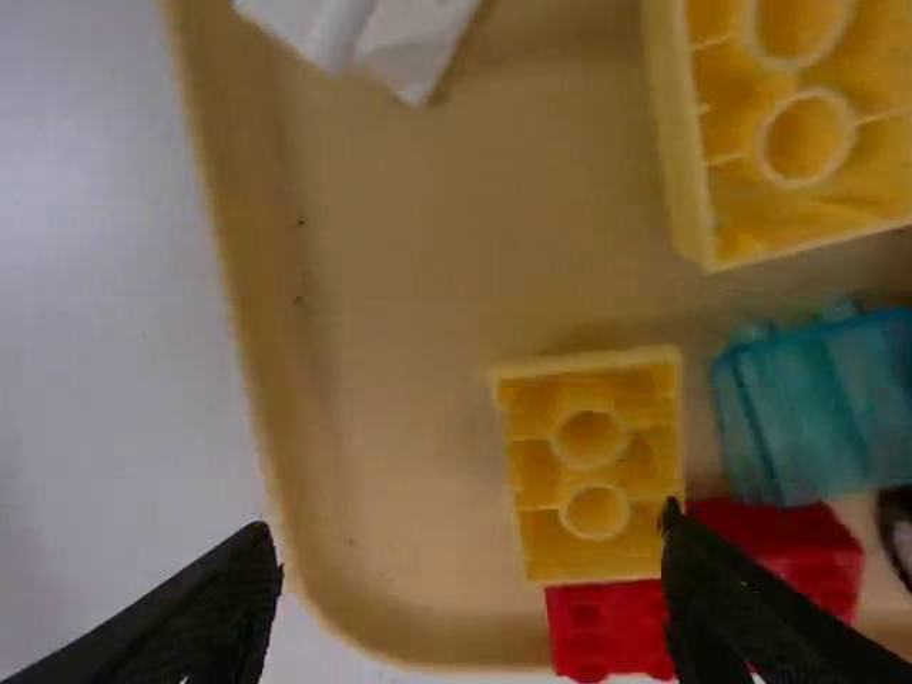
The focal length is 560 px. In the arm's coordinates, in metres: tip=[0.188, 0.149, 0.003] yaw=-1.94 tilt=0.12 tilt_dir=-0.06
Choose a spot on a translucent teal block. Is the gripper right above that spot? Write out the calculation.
Translucent teal block: pixel (812, 406)
Where the gripper would land: (475, 445)
Gap right in the picture ≈ 0.065 m
Gap up in the picture ≈ 0.018 m
Picture right, in the arm's axes = (cos(yaw), sin(yaw)) = (cos(-1.94), sin(-1.94)) = (-0.361, -0.933)
Picture up, in the arm's axes = (-sin(yaw), cos(yaw)) = (0.933, -0.361)
Move = gap right × picture right + gap up × picture up = 0.065 × (-0.361, -0.933) + 0.018 × (0.933, -0.361) = (-0.007, -0.067) m
New position = tip + move = (0.188, 0.149) + (-0.007, -0.067) = (0.181, 0.082) m
Length of the move = √((-0.007)² + (-0.067)²) = 0.067 m
Lined up (within 0.02 m)? 0.067 ≥ 0.02, so no
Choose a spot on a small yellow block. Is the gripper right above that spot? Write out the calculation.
Small yellow block: pixel (597, 472)
Where the gripper would land: (475, 445)
Gap right in the picture ≈ 0.024 m
Gap up in the picture ≈ 0.007 m (as if seen from straight overhead; perspective puts the point's pixel below the landing spot)
Picture right, in the arm's axes = (cos(yaw), sin(yaw)) = (cos(-1.94), sin(-1.94)) = (-0.361, -0.933)
Picture up, in the arm's axes = (-sin(yaw), cos(yaw)) = (0.933, -0.361)
Move = gap right × picture right + gap up × picture up = 0.024 × (-0.361, -0.933) + 0.007 × (0.933, -0.361) = (-0.002, -0.025) m
New position = tip + move = (0.188, 0.149) + (-0.002, -0.025) = (0.186, 0.124) m
Length of the move = √((-0.002)² + (-0.025)²) = 0.025 m
Lined up (within 0.02 m)? 0.025 ≥ 0.02, so no
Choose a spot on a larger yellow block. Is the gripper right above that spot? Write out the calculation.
Larger yellow block: pixel (798, 136)
Where the gripper would land: (475, 445)
Gap right in the picture ≈ 0.048 m
Gap up in the picture ≈ 0.066 m
Picture right, in the arm's axes = (cos(yaw), sin(yaw)) = (cos(-1.94), sin(-1.94)) = (-0.361, -0.933)
Picture up, in the arm's axes = (-sin(yaw), cos(yaw)) = (0.933, -0.361)
Move = gap right × picture right + gap up × picture up = 0.048 × (-0.361, -0.933) + 0.066 × (0.933, -0.361) = (0.044, -0.069) m
New position = tip + move = (0.188, 0.149) + (0.044, -0.069) = (0.232, 0.080) m
Length of the move = √(0.044² + (-0.069)²) = 0.082 m
Lined up (within 0.02 m)? 0.082 ≥ 0.02, so no
